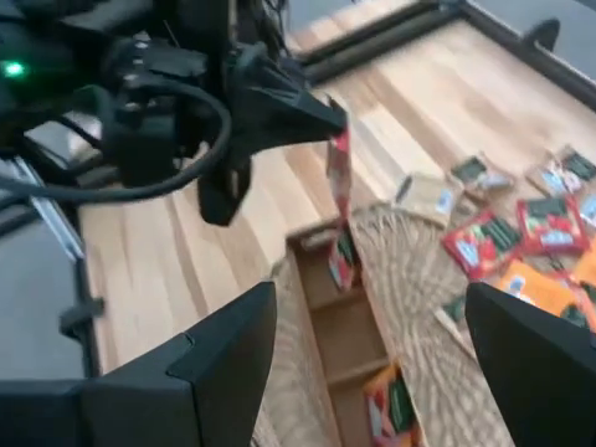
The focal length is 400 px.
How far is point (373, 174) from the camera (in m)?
0.561
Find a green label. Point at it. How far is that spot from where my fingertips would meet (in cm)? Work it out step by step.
Where the fingertips would meet: at (372, 294), depth ≈ 10.9 cm
Green label: at (575, 163), depth ≈ 50.8 cm
Ahead = object depth - fingertip depth = 50.8 - 10.9 = 39.9 cm
Right of the fingertips ≈ 29.7 cm
Down from the fingertips ≈ -9.8 cm
Straight-line distance = √(ahead² + right² + down²) = √(39.9² + 29.7² + (-9.8)²) = 50.7 cm
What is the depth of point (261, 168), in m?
0.607
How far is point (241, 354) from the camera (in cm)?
7.8
